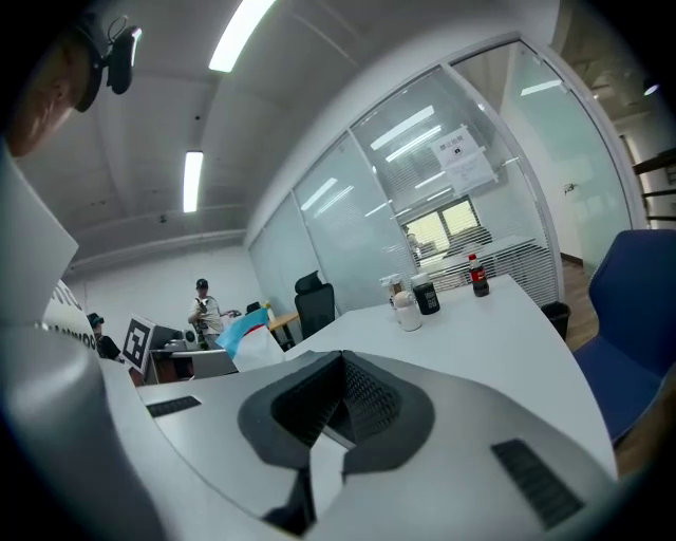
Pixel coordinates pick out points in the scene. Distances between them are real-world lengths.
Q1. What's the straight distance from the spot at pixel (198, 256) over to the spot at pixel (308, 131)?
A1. 3.24 meters

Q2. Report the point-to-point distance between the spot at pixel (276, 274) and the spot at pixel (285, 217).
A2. 1.08 meters

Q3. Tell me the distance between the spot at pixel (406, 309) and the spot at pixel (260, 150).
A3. 3.14 meters

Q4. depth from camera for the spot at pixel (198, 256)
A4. 2.75 meters

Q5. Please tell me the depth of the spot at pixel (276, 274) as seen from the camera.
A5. 2.79 meters

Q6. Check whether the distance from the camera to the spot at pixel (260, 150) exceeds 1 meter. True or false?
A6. true

